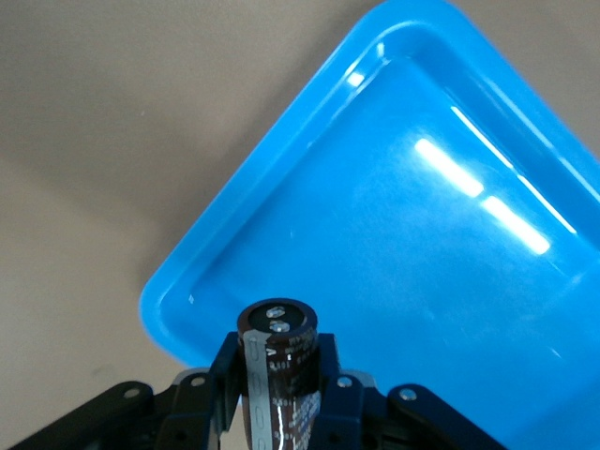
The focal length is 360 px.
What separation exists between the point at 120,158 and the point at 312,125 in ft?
0.42

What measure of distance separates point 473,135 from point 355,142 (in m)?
0.07

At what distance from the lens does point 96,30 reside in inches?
8.22

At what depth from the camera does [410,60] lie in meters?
0.20

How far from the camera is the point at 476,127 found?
0.695ft

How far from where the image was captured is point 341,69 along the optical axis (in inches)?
7.10

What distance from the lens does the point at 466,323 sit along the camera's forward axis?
259mm

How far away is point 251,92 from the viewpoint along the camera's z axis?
0.22 metres

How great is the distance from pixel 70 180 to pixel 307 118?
0.546ft

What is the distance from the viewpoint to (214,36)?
20.7 centimetres

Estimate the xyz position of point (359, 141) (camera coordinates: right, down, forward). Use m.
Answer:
(0.034, -0.053, 0.219)

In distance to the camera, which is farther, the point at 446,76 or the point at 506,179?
the point at 506,179

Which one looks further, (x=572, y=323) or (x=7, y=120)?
(x=572, y=323)

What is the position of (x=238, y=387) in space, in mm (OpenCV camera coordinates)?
(-26, 63, 144)

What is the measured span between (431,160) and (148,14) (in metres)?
0.19

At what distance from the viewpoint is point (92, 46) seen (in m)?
0.21

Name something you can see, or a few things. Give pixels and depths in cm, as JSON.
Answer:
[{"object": "electrolytic capacitor", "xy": [278, 370], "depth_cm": 12.6}]

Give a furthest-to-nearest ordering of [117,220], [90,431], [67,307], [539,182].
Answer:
[67,307]
[117,220]
[539,182]
[90,431]
